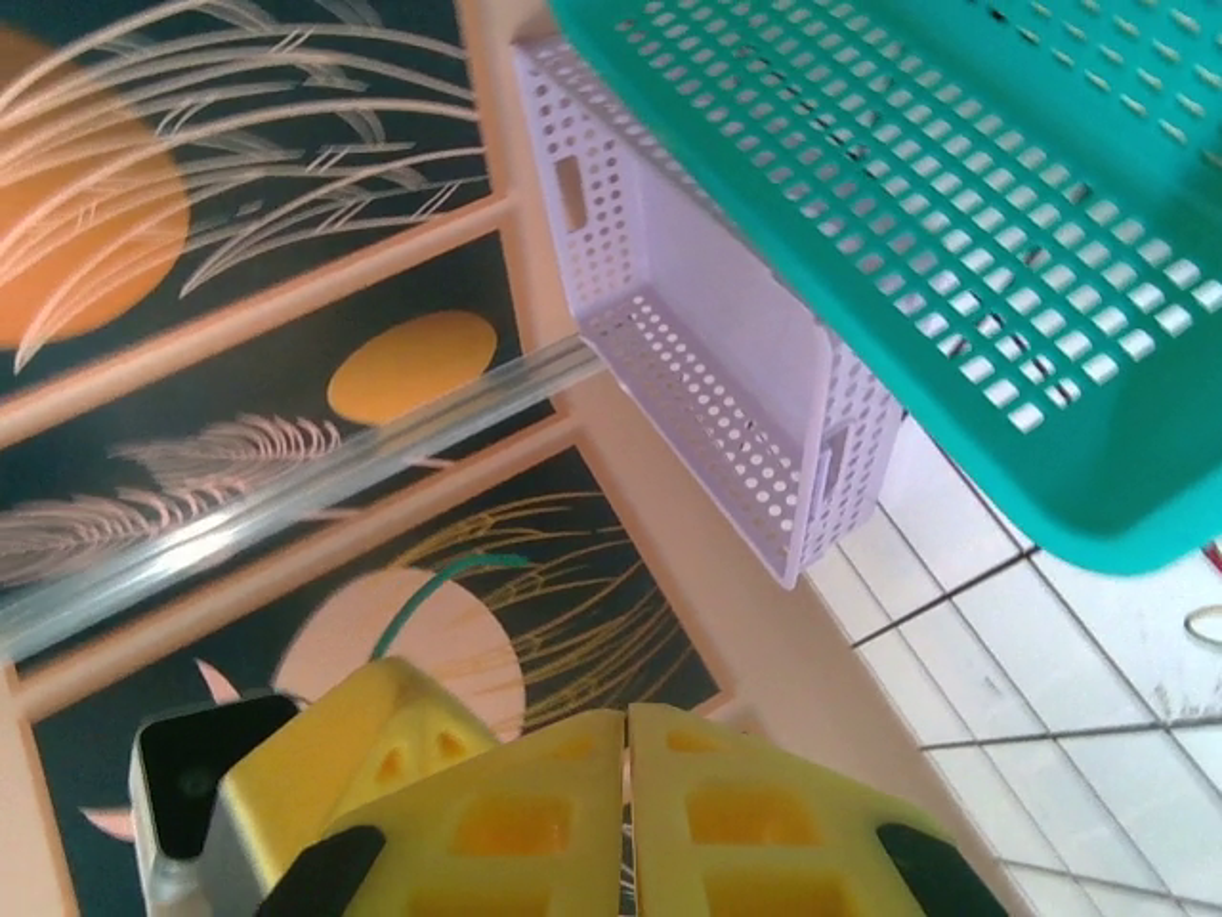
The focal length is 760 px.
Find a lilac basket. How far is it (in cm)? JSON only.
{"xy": [766, 405], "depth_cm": 59.4}
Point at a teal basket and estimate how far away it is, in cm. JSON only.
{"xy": [982, 182], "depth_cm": 26.2}
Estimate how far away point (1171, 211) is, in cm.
23.5
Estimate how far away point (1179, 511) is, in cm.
17.2
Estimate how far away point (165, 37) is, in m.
0.392
